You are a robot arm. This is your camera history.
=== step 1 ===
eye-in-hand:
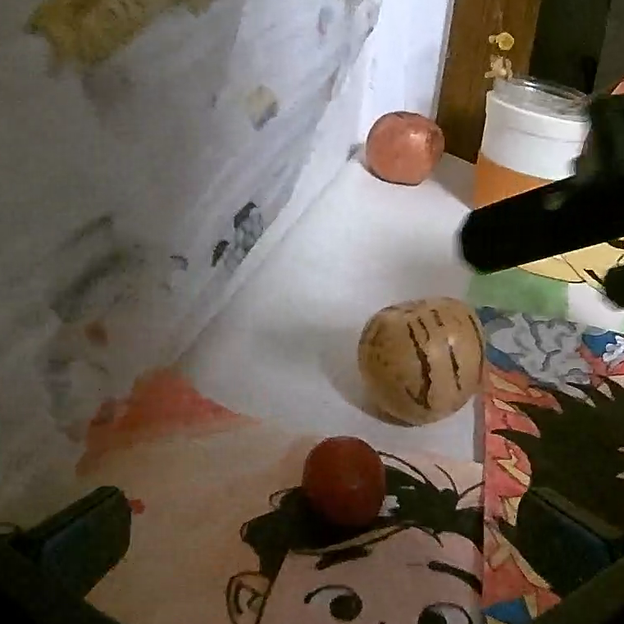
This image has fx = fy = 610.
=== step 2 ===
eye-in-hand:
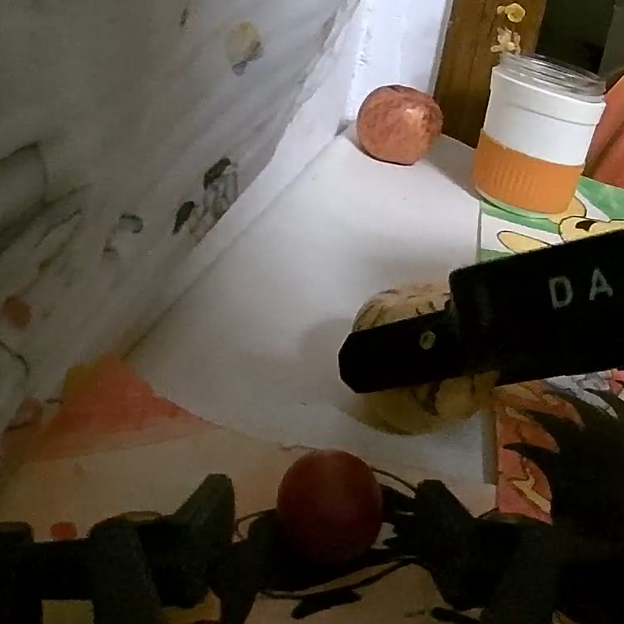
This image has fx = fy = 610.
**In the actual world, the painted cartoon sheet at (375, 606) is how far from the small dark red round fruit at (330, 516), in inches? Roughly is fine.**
1 inch.

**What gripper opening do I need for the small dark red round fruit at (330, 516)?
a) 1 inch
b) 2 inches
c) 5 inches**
a

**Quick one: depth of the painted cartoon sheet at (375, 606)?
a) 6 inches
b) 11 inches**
a

